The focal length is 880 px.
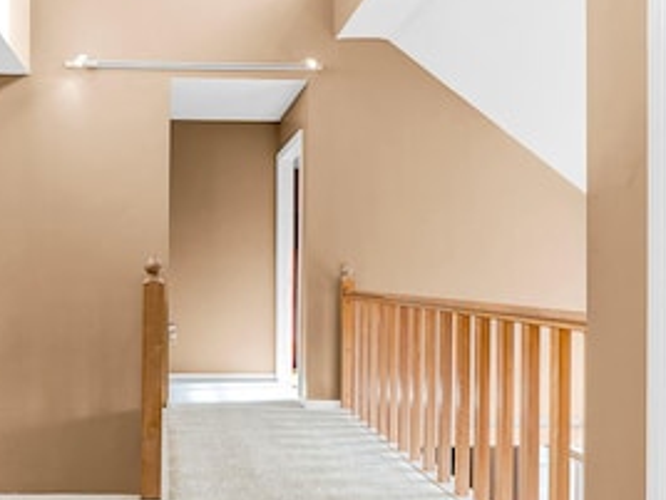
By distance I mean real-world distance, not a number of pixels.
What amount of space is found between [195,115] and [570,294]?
325cm

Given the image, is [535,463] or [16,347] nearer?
[535,463]

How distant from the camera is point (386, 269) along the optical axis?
6185mm

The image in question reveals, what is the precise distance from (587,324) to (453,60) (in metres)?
4.15

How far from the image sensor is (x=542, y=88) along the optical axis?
572cm

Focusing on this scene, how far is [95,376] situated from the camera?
5889mm

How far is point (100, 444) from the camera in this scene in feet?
19.3

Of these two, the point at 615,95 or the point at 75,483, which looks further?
the point at 75,483

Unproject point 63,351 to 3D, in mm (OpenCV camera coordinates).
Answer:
(-1868, 707, 5865)

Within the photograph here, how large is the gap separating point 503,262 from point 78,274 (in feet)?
9.83

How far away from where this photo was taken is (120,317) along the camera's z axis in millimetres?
5944

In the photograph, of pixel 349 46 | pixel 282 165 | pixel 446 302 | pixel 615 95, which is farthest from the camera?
pixel 282 165

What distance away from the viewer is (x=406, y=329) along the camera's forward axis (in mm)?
4610

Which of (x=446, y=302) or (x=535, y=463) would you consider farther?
(x=446, y=302)

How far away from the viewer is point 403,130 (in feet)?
20.5

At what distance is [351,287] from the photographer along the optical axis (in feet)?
19.6

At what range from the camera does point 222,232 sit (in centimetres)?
768

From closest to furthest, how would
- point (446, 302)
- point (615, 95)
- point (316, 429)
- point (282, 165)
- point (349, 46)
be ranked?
point (615, 95) → point (446, 302) → point (316, 429) → point (349, 46) → point (282, 165)

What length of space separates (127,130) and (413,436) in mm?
2922

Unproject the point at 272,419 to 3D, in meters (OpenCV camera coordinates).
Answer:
(-0.38, 1.04, 5.37)

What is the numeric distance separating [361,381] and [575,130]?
7.04 ft

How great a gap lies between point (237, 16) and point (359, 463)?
3293 millimetres

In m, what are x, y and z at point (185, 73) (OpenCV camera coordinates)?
(-1.03, -1.22, 5.99)
